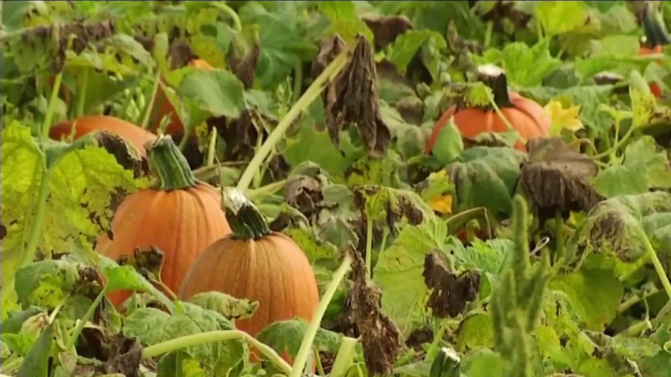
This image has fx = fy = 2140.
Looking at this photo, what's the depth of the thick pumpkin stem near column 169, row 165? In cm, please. 423 cm.
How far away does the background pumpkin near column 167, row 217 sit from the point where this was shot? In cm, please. 419 cm.
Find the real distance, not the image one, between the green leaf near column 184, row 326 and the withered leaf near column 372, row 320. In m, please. 0.30 m.
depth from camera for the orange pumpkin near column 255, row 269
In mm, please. 3912 mm.
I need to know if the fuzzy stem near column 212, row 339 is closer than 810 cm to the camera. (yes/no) Yes.
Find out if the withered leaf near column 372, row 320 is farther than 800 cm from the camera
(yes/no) No.
